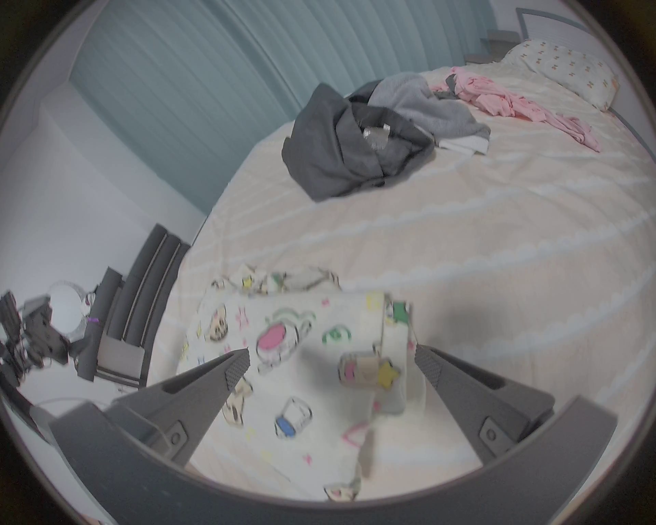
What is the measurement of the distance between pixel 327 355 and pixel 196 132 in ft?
6.433

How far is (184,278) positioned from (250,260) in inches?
13.56

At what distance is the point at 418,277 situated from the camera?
159mm

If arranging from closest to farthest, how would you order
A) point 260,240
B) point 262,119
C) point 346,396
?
point 346,396 < point 260,240 < point 262,119

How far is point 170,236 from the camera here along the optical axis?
1502 millimetres

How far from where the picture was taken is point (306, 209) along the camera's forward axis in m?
0.303

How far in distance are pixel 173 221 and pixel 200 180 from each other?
0.548 m

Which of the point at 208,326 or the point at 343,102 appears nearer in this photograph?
the point at 208,326

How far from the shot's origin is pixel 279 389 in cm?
12.0

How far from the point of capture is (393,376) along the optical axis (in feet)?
0.347

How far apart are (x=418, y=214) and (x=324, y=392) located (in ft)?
0.668

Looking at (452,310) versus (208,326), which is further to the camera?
(208,326)

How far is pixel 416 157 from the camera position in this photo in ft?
0.736

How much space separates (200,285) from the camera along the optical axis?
0.368 meters

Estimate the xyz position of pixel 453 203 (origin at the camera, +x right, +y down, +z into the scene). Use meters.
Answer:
(0.149, -0.070, 0.175)

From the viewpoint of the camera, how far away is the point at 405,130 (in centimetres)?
22.2

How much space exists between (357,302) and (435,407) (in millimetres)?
106

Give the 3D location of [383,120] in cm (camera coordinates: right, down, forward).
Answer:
(9.0, -22.7, 22.7)

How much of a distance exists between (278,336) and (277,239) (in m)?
0.190

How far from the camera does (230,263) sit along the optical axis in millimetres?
341

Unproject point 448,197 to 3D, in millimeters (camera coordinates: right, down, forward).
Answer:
(148, -79, 181)

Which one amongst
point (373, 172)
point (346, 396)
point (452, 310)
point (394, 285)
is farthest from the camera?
point (373, 172)

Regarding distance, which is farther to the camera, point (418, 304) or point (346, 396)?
point (418, 304)
